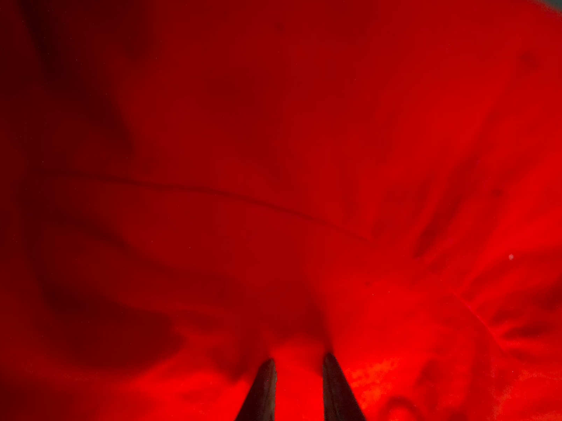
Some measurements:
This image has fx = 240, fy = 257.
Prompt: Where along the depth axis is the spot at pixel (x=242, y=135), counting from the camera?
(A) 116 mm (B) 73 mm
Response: (B) 73 mm

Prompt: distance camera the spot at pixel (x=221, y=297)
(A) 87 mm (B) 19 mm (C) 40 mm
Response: (A) 87 mm

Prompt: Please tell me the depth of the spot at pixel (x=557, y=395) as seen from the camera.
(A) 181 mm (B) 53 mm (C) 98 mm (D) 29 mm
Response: (C) 98 mm

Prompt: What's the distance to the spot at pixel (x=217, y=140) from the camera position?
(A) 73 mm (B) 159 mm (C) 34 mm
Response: (A) 73 mm

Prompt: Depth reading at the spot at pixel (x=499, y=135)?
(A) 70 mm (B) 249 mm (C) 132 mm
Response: (A) 70 mm

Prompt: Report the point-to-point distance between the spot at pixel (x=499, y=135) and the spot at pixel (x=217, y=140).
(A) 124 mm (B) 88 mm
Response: (B) 88 mm

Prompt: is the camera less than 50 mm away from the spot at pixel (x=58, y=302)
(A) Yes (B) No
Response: (B) No

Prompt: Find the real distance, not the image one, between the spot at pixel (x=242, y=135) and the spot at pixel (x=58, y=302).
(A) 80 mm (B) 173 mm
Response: (A) 80 mm

